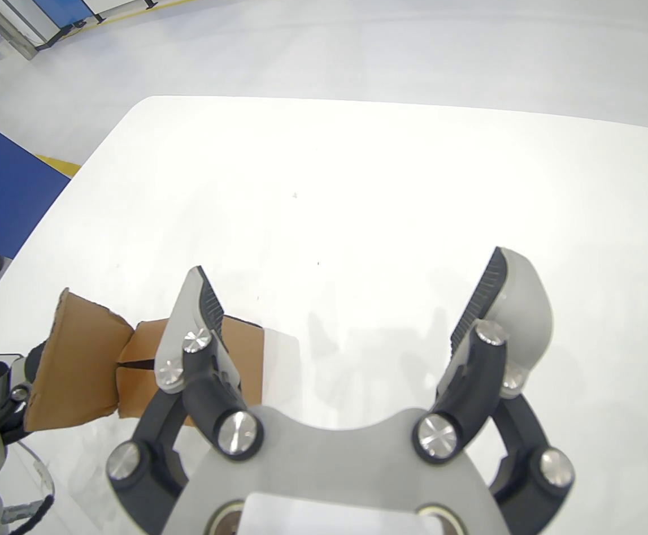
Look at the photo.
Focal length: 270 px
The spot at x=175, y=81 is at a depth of 78.1in.
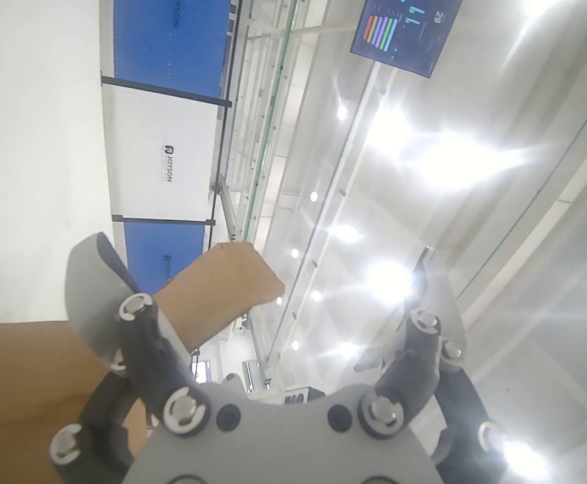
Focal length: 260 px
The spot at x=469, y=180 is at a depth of 147.9in.
